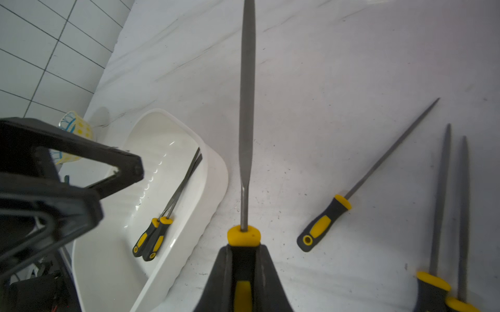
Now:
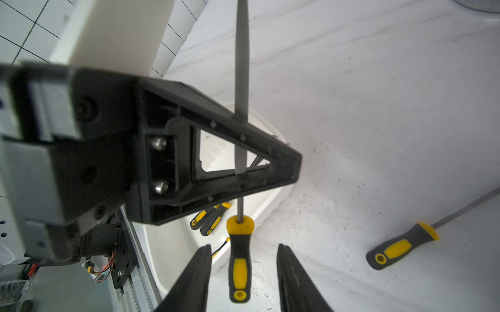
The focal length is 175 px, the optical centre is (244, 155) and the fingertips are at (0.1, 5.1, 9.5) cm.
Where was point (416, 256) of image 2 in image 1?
[337, 229]
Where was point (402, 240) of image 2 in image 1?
[323, 216]
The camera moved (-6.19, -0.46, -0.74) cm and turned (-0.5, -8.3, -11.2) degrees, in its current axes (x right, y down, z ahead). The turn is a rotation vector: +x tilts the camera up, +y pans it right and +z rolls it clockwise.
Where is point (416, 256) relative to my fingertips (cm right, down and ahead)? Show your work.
Same point in image 1: (337, 229)
Lens distortion: small
Without the rotation = (337, 229) rotated by (0.5, 8.3, 11.2) degrees = (354, 254)
Shift in x = 354 - 416 = -62 px
Pixels from centre = 354 - 244 = 110 px
Depth = (focal length * move right - pixels from centre * move ahead) / shift = (175 * (-6.19) - 110 * (-0.74)) / (-62) = (-1083.25 - (-81.4)) / (-62) = -1001.85 / (-62) = 16.2 cm
Right of the camera ≈ 16.0 cm
Down from the camera ≈ 8.7 cm
From the fingertips = (right, down, depth) - fingertips = (16.0, 8.7, 16.2) - (0.1, 5.1, 9.5) = (15.9, 3.6, 6.7) cm
Would closing now pinch that exact spot? no
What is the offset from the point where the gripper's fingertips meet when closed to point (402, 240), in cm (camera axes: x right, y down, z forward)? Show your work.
Same point in image 1: (323, 216)
Lens distortion: small
Without the rotation = (323, 216) rotated by (0.5, 8.3, 11.2) degrees = (341, 237)
Shift in x = 341 - 402 = -61 px
Pixels from centre = 341 - 244 = 97 px
Depth = (focal length * move right - pixels from centre * move ahead) / shift = (175 * (-6.19) - 97 * (-0.74)) / (-61) = (-1083.25 - (-71.78)) / (-61) = -1011.47 / (-61) = 16.6 cm
Right of the camera ≈ 15.1 cm
Down from the camera ≈ 7.5 cm
From the fingertips = (right, down, depth) - fingertips = (15.1, 7.5, 16.6) - (0.1, 5.1, 9.5) = (15.0, 2.4, 7.1) cm
Would closing now pinch that exact spot? no
